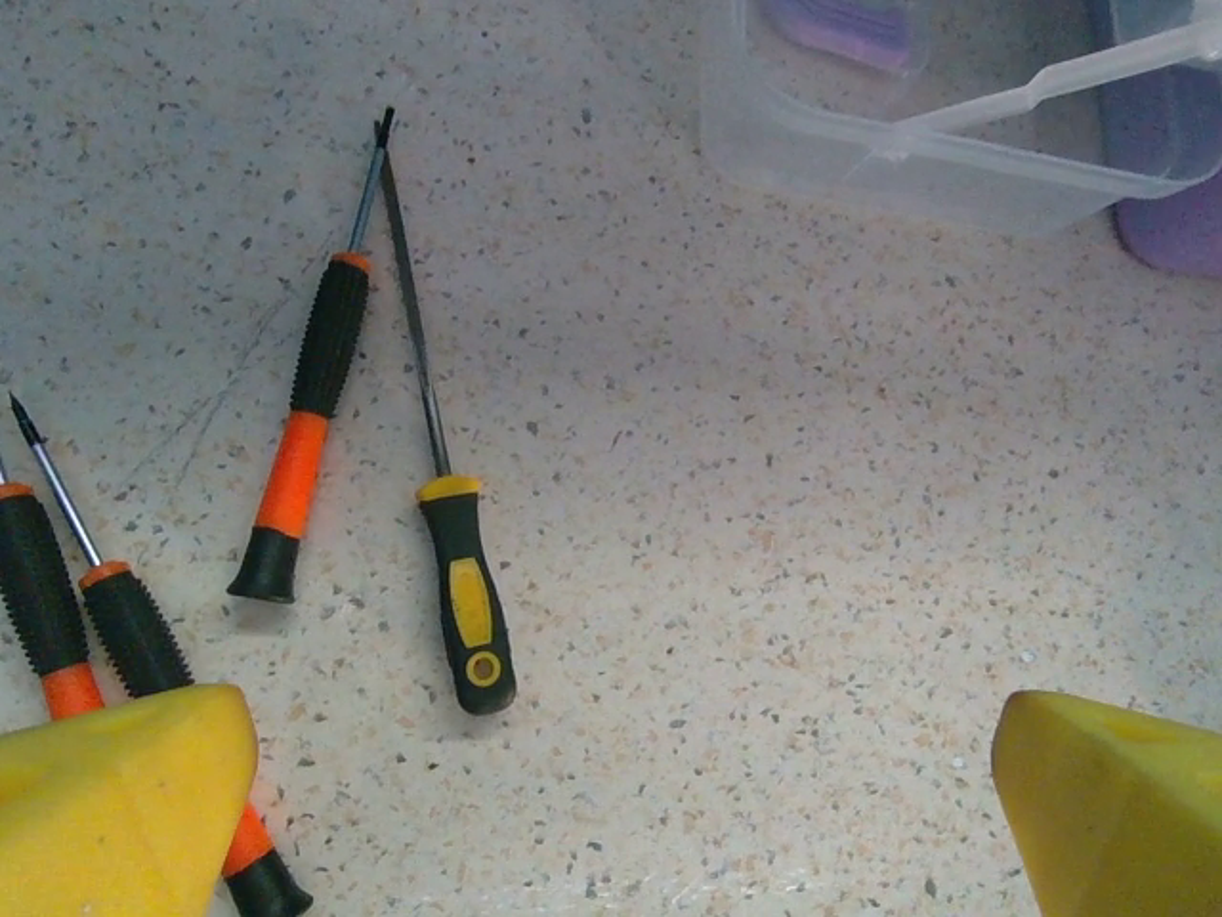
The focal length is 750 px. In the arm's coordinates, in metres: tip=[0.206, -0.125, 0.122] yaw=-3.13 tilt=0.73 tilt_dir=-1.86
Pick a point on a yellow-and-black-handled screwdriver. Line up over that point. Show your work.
Yellow-and-black-handled screwdriver: pixel (463, 608)
Spot straight below the gripper: (523, 677)
Error right in the picture ≈ -0.017 m
Error up in the picture ≈ 0.016 m
Picture right, in the arm's axes = (cos(yaw), sin(yaw)) = (cos(-3.13), sin(-3.13)) = (-1.000, -0.012)
Picture up, in the arm's axes = (-sin(yaw), cos(yaw)) = (0.012, -1.000)
Move = error right × picture right + error up × picture up = -0.017 × (-1.000, -0.012) + 0.016 × (0.012, -1.000) = (0.017, -0.016) m
Target = tip + move = (0.206, -0.125) + (0.017, -0.016) = (0.223, -0.141) m
Length of the move = √(0.017² + (-0.016)²) = 0.023 m
Lined up to begin with (within 0.02 m)? 0.023 ≥ 0.02, so no
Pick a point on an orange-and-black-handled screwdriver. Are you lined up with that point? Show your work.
Orange-and-black-handled screwdriver: pixel (308, 430)
Spot straight below the gripper: (523, 677)
Error right in the picture ≈ -0.057 m
Error up in the picture ≈ 0.061 m
Picture right, in the arm's axes = (cos(yaw), sin(yaw)) = (cos(-3.13), sin(-3.13)) = (-1.000, -0.012)
Picture up, in the arm's axes = (-sin(yaw), cos(yaw)) = (0.012, -1.000)
Move = error right × picture right + error up × picture up = -0.057 × (-1.000, -0.012) + 0.061 × (0.012, -1.000) = (0.058, -0.060) m
Target = tip + move = (0.206, -0.125) + (0.058, -0.060) = (0.264, -0.185) m
Length of the move = √(0.058² + (-0.060)²) = 0.083 m
Lined up (within 0.02 m)? 0.083 ≥ 0.02, so no
